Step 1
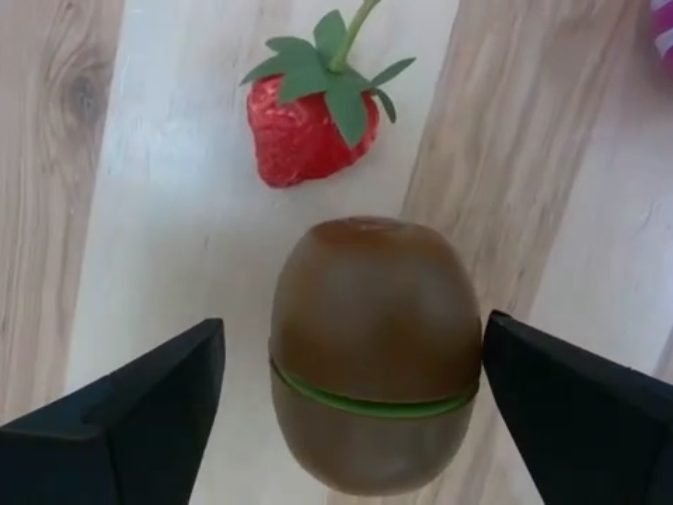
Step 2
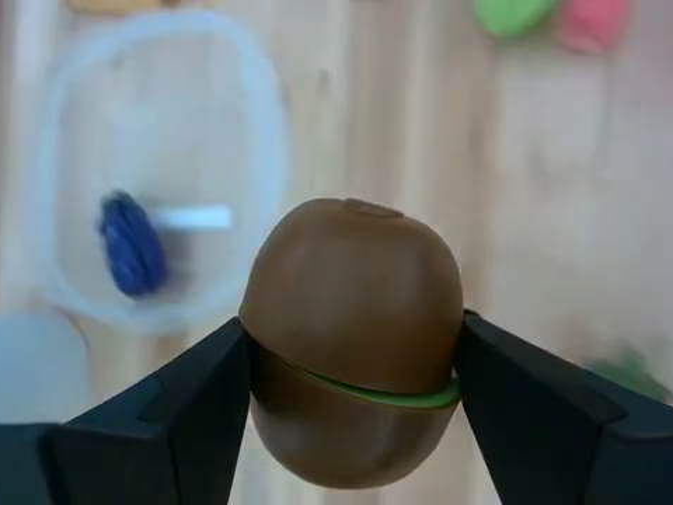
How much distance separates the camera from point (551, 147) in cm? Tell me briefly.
It's 21.8 cm away.
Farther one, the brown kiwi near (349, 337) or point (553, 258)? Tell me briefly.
Point (553, 258) is more distant.
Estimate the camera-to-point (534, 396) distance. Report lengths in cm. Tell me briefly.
I'd say 7.4 cm.
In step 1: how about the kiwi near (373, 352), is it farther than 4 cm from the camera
Yes
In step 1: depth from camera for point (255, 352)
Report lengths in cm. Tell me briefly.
Around 13.9 cm.
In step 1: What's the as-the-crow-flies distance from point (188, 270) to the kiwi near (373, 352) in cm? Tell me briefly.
It's about 6.6 cm.
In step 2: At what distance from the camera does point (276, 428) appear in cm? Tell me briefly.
Roughly 9.7 cm from the viewpoint.
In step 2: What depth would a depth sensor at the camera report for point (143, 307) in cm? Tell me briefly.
I'd estimate 29.2 cm.
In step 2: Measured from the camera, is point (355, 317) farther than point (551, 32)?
No
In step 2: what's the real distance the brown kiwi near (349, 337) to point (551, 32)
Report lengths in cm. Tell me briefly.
Approximately 20.3 cm.
